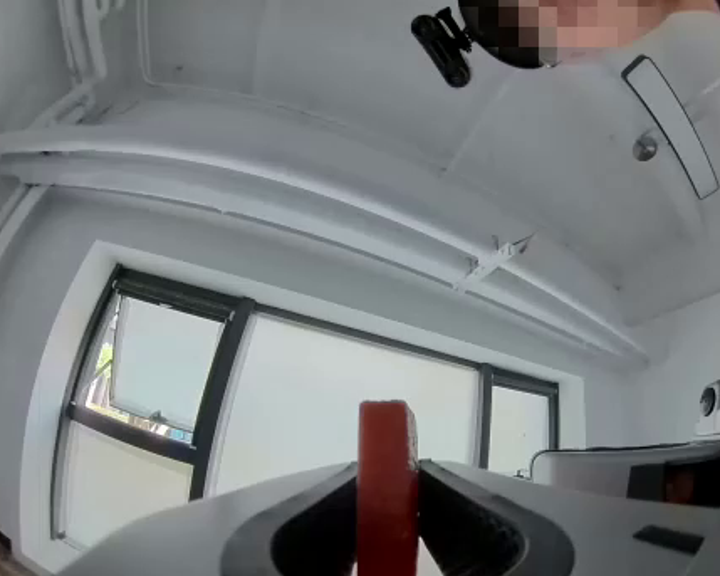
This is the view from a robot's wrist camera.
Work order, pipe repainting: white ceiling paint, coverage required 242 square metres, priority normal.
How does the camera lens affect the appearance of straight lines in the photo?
The wide-angle lens makes straight lines, such as the ceiling pipes, appear curved.

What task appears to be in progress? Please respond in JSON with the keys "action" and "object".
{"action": "holding in a gripper", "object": "red block-like item"}

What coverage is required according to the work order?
The work order requires a coverage of 242 square metres.

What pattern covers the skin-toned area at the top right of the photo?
Blocky mosaic pixelation

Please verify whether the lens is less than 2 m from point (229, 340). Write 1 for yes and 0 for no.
1

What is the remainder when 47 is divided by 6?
The remainder is 5.

